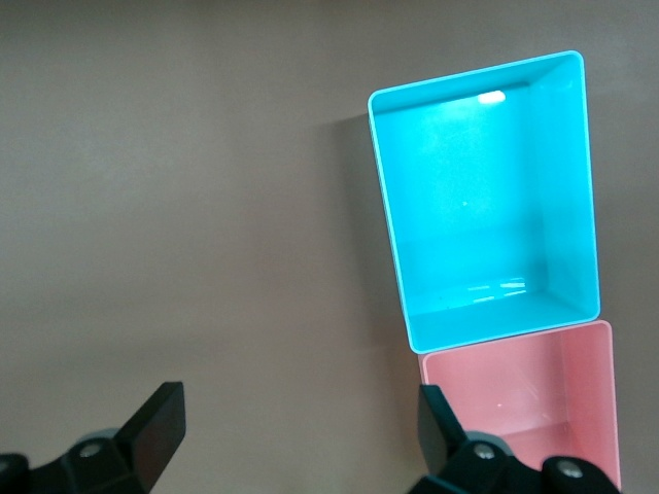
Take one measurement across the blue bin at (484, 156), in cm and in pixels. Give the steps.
Actual size ≈ 32.0 cm
Edges: (472, 71), (518, 334)
Size in pixels = √((518 − 472)² + (334 − 71)²) = 267 px
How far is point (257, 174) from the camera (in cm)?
55.4
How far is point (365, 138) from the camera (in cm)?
54.6
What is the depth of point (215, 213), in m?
0.56
